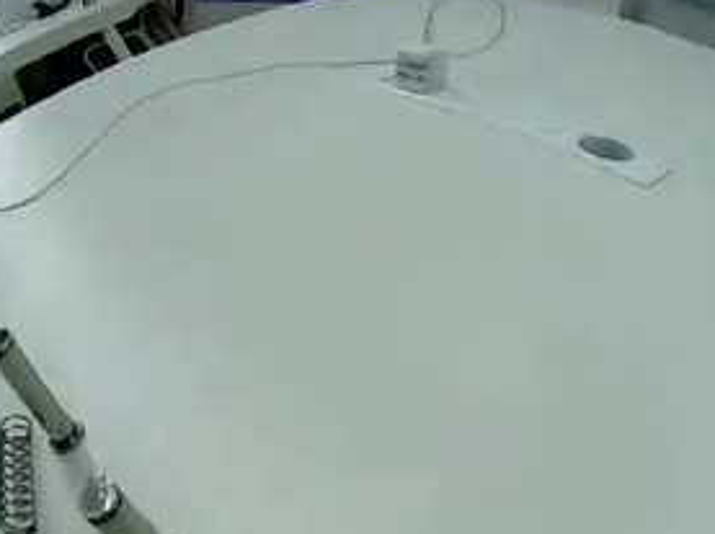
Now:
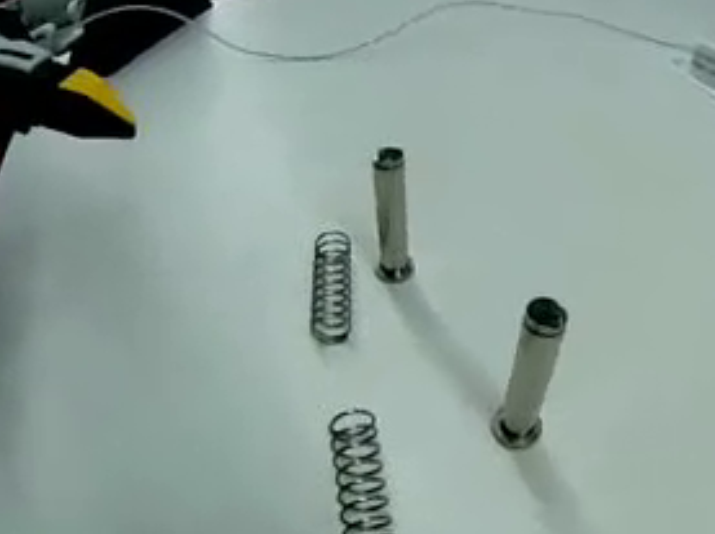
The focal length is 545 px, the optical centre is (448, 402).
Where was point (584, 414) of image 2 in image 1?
out of view
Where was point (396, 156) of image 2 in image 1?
[6, 337]
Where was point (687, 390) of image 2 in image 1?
[370, 475]
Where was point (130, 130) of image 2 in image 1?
out of view
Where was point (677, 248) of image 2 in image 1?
[356, 302]
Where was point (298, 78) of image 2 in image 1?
[5, 233]
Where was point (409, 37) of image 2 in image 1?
[108, 149]
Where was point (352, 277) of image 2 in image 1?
[35, 455]
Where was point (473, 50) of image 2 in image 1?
[166, 143]
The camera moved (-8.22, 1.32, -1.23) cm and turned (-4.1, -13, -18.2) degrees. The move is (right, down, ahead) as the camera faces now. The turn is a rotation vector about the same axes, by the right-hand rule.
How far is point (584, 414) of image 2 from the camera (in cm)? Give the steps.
Match in image 1: out of view, so can't triangulate
Depth ~ 18.9 cm
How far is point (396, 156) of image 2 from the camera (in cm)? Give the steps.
Match in image 1: (6, 337)
Lens distortion: too large to triangulate
Depth ~ 17.8 cm
